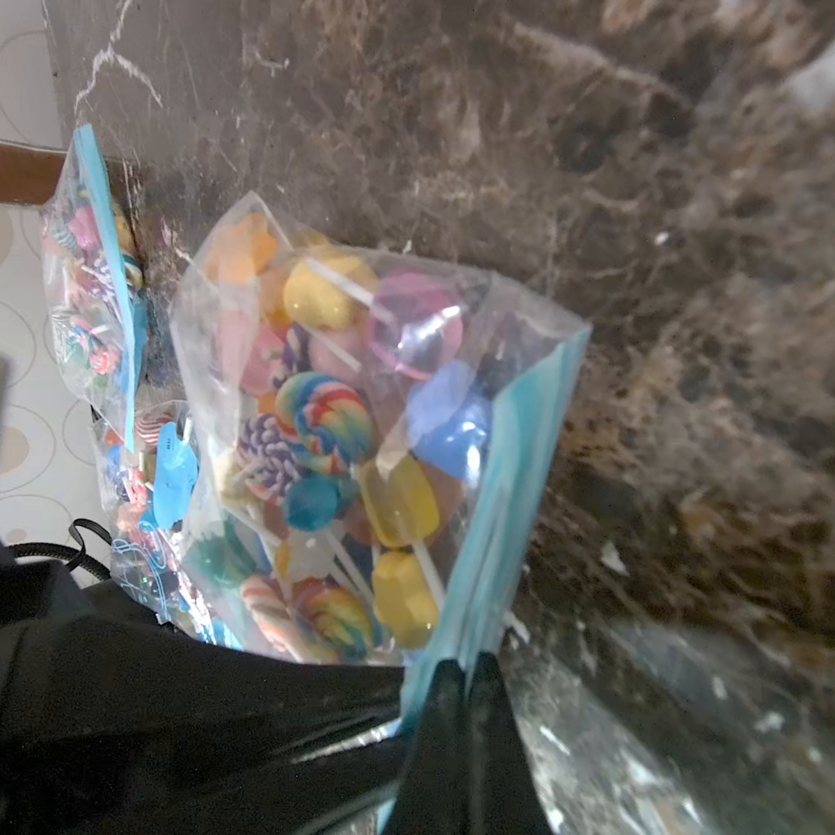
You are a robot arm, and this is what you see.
Measure how far the candies at (321, 420) sits above or below the gripper's centerline in the wrist view. In centimetres, please. Digits only. Use signs: + is up.
3.3
Compared with the jaws, is the candies at (321, 420) on the left or the right?
left
How far ahead along the tool axis is the candies at (321, 420) from the TCP (centimetres)? Digits only.
4.4
